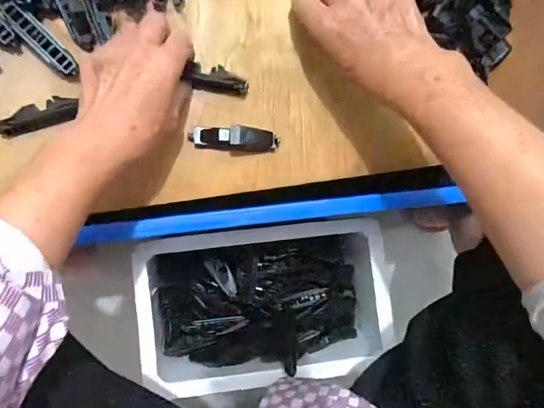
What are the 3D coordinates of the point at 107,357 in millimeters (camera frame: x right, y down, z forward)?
(-281, 263, 676)

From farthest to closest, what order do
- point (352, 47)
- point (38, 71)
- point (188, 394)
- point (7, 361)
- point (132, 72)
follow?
point (188, 394)
point (38, 71)
point (352, 47)
point (132, 72)
point (7, 361)

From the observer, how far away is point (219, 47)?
1.272 ft

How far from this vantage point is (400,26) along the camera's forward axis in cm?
32.1

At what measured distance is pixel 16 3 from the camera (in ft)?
1.094

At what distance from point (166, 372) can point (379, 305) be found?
0.268 m

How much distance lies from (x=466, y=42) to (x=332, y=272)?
0.974ft

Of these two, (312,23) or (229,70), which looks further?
(229,70)

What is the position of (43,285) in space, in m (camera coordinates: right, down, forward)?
(-0.133, 0.048, 0.227)

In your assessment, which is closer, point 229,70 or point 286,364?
point 229,70

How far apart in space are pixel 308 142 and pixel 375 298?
22.9cm

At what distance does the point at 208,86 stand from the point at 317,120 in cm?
10.9

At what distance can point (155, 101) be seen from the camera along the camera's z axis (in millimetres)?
301

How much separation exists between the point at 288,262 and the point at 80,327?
14.88 inches

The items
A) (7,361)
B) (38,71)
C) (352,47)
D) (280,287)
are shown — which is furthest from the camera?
(280,287)

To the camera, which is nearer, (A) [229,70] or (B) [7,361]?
(B) [7,361]

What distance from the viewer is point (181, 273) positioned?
0.502m

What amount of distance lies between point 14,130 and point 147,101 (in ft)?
0.476

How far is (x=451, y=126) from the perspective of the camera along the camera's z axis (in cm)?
28.7

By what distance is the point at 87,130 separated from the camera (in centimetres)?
28.3

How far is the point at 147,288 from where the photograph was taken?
0.476 meters

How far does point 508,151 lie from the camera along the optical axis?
0.271m

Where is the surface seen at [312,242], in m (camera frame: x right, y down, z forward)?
(0.051, 0.050, 0.537)
